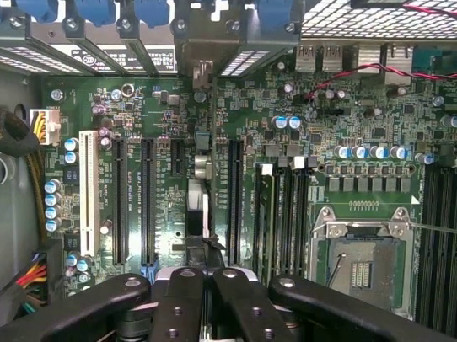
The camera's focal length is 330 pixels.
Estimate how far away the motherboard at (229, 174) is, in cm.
23.8
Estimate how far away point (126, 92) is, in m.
0.23
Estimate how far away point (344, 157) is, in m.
0.23
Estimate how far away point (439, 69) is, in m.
0.23
